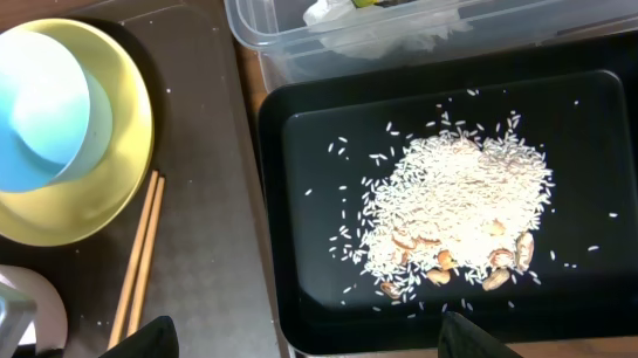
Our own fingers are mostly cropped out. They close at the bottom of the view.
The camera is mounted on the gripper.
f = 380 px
[request] Straight-line distance, gripper fingertips to the light blue bowl near 27,107 (cm)? Answer in a sentence.
[reply] The separation between the fingertips and the light blue bowl near 27,107 measures 35.3 cm.
